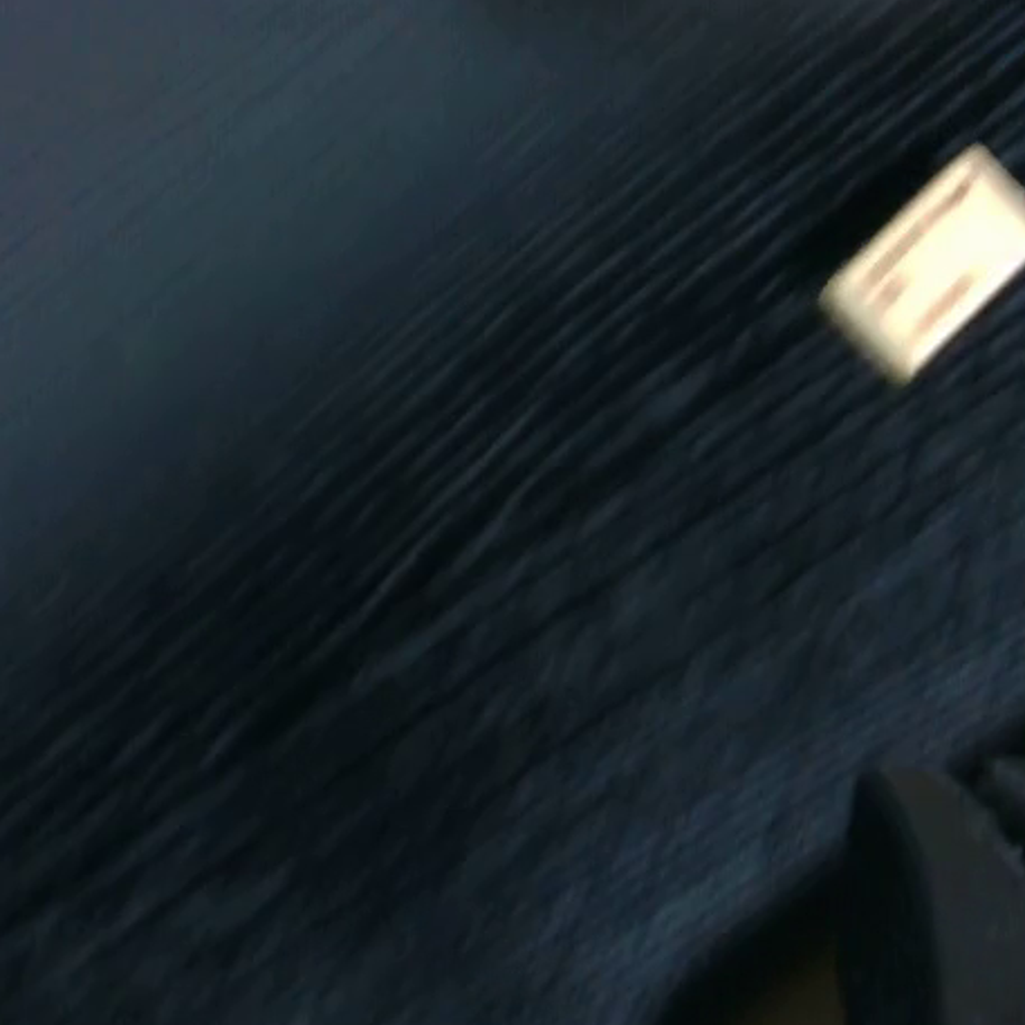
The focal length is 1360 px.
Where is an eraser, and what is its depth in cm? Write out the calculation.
Pixel: (936, 263)
Endpoints: (855, 345), (1018, 182)
Span in the image = sqrt((1018 - 855)**2 + (345 - 182)**2) = 231 px
Actual span ~ 3.9 cm
Distance = focal length * actual span / span in the image = 1360 * 3.9 / 231 = 23.0 cm
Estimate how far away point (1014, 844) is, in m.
0.10
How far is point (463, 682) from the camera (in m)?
0.24
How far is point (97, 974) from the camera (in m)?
0.25
